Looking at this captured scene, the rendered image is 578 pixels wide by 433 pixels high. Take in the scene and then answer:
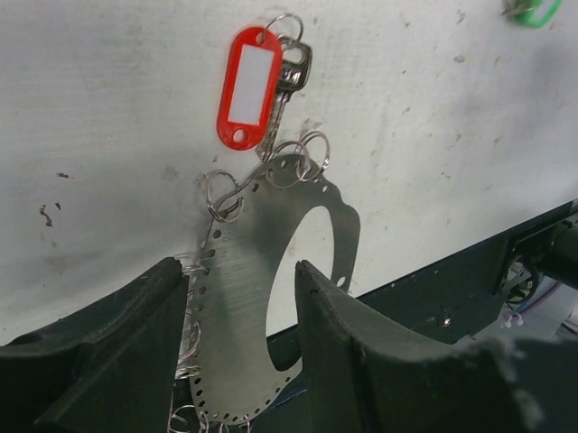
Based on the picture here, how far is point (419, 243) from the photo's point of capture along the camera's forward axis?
30.3 cm

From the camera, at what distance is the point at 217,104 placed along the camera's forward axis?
6.11 inches

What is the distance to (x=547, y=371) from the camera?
33 mm

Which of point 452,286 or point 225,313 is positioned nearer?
point 225,313

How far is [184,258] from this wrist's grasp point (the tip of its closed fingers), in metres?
0.04

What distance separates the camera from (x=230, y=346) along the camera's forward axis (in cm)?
21.7

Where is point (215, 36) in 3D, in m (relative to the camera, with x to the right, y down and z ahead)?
(-0.028, -0.067, 0.144)

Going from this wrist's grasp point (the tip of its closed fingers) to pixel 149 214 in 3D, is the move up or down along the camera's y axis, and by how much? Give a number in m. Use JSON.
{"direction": "up", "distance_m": 0.020}

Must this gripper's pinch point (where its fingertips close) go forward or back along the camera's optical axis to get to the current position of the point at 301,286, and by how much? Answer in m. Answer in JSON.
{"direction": "back", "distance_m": 0.022}

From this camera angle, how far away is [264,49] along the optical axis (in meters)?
0.16

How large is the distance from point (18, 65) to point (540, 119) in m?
0.37

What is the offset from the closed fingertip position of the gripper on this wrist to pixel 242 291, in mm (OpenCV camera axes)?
(-5, 21, 59)

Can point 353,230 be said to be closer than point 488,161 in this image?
Yes

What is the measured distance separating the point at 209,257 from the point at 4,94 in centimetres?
10.5

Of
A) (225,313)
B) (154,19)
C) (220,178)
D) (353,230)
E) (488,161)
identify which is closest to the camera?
(154,19)

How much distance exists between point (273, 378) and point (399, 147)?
166mm

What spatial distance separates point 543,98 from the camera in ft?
1.08

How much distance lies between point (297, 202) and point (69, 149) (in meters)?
0.11

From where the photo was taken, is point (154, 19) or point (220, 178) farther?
point (220, 178)

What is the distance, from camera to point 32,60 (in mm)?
111

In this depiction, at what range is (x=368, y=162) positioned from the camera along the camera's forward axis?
22.9 cm

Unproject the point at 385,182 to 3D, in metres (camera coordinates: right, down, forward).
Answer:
(0.058, -0.021, 0.246)

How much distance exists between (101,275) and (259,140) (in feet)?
0.29

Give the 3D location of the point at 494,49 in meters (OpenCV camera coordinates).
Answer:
(0.128, -0.105, 0.259)

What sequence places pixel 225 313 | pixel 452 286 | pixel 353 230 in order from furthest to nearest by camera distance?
pixel 452 286
pixel 353 230
pixel 225 313

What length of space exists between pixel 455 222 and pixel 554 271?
0.675 ft

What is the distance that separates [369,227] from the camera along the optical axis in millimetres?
256
